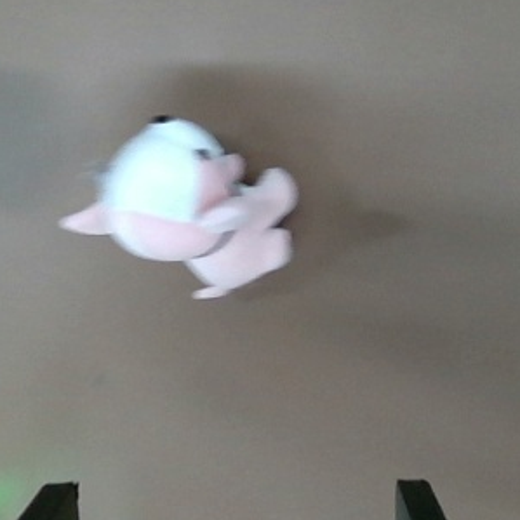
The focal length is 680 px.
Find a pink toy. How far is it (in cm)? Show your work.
Position in the image: (178, 202)
Edges: (165, 259), (223, 150)
Size in pixels = √((223 - 165)² + (259 - 150)²) = 123 px
Actual size ≈ 10.0 cm
Distance from the camera = focal length · actual size / size in pixels = 680 · 10.0 / 123 = 55.3 cm
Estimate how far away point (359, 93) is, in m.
0.580
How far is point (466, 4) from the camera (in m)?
0.524
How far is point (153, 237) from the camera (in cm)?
51.3
